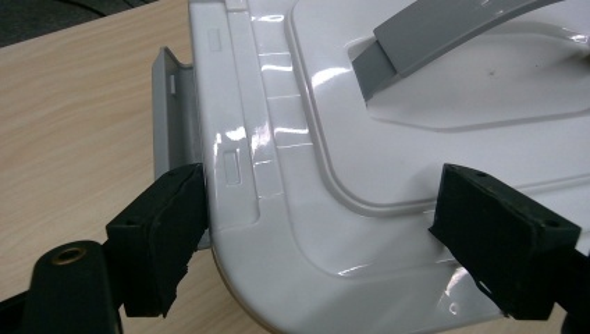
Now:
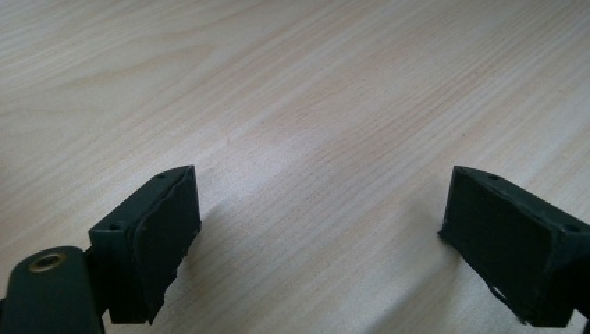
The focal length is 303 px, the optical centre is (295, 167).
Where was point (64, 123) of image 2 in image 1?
out of view
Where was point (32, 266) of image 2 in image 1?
on the gripper
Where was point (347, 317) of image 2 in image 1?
out of view
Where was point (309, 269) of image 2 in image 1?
out of view
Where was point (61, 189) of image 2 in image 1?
out of view
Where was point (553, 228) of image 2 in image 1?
on the gripper
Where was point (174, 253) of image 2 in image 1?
on the gripper
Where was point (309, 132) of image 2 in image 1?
out of view
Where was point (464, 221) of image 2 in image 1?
on the gripper
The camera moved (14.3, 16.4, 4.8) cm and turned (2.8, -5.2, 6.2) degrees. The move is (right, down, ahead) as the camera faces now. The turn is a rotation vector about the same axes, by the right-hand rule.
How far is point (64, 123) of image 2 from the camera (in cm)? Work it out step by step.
In image 1: out of view, so can't triangulate
Depth ≈ 12.3 cm
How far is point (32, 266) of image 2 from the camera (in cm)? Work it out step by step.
In image 1: it moves with the camera, so can't triangulate
Depth ≈ 5.6 cm
